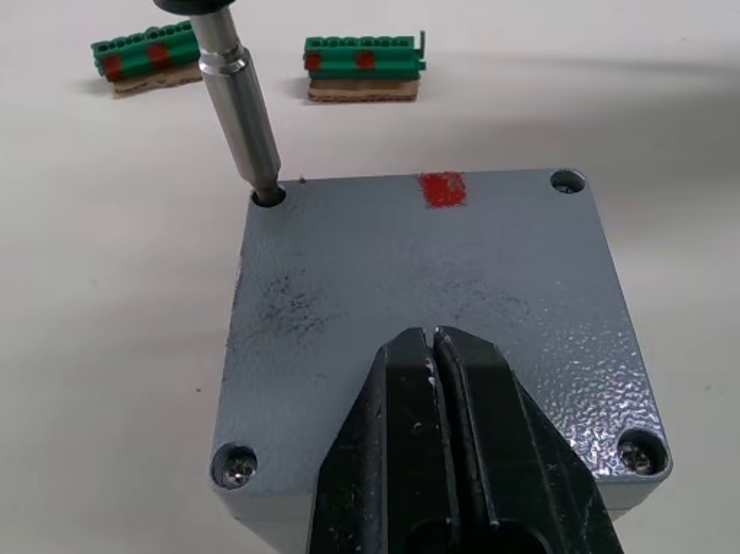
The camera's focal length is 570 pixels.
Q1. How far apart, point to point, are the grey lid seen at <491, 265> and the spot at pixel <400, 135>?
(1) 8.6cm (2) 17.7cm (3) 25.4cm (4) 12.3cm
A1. 4

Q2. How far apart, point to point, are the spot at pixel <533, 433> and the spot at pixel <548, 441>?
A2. 0.2cm

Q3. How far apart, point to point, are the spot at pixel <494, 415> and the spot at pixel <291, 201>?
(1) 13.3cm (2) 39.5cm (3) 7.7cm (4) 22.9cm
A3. 3

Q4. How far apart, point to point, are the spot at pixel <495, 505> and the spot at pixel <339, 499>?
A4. 1.7cm

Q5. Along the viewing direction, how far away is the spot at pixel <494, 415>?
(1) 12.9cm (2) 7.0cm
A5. 2

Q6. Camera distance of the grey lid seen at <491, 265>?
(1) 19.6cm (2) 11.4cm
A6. 2

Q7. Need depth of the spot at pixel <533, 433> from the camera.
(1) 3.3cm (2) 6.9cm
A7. 2

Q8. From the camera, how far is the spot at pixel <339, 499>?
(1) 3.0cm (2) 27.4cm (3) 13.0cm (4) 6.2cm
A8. 4

